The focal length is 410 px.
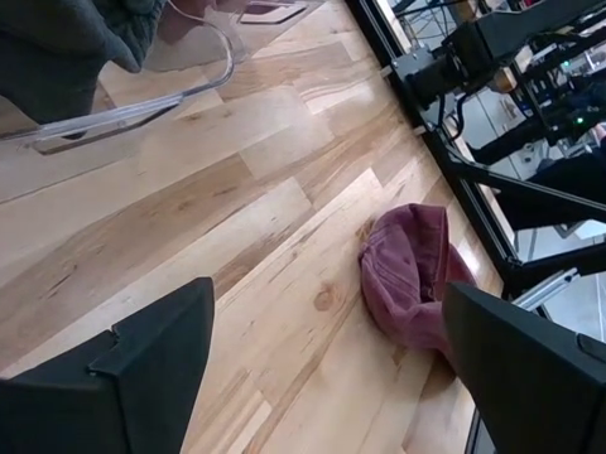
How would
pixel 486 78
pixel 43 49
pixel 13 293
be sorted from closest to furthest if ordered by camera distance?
pixel 43 49, pixel 13 293, pixel 486 78

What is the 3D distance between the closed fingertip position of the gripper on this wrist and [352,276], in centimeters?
31.4

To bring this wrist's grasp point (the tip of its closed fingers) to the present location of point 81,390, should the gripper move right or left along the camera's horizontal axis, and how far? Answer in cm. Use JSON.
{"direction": "left", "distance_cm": 3.9}

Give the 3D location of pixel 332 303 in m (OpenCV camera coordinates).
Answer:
(0.028, 0.072, 0.383)

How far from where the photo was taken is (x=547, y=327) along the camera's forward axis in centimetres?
7.8

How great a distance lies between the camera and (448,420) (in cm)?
45.5

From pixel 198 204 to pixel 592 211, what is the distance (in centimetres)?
58.6

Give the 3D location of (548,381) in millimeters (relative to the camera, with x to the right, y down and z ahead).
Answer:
(42, 26, 69)

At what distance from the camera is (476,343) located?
0.090 m

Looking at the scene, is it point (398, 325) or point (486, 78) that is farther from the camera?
point (486, 78)

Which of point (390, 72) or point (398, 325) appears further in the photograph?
point (390, 72)

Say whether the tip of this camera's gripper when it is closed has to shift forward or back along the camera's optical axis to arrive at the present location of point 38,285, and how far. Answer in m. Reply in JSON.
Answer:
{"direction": "forward", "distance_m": 0.109}

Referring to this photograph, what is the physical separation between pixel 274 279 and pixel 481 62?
0.453 m

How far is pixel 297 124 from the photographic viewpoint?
439 mm

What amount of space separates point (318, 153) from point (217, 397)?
0.902ft

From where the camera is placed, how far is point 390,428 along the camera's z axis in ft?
1.254

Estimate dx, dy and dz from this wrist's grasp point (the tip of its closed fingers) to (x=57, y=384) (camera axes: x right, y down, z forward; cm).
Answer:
(-4.4, 0.2, -5.3)

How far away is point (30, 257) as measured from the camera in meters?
0.220

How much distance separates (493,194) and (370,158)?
365 mm

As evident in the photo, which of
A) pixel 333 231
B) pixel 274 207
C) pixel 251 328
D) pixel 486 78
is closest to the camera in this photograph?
pixel 251 328

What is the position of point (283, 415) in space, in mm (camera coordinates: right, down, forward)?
(-15, 141, 303)

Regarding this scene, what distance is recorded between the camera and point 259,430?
11.17 inches

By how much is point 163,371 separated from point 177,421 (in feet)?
0.050

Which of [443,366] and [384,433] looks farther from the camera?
[443,366]

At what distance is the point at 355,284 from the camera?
419 millimetres

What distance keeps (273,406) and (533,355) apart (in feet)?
0.851

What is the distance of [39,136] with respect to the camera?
145 mm
